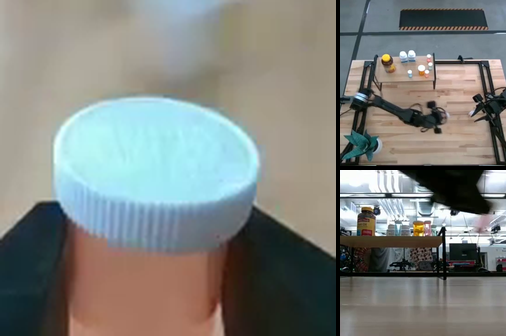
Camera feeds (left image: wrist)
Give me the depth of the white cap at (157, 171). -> 3.7 inches
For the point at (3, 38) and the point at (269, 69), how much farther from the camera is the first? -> 1.9 inches
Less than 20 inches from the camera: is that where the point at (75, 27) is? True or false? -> true
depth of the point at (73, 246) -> 3.8 inches
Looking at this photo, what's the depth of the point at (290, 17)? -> 13.3 inches
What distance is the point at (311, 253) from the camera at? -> 3.6 inches
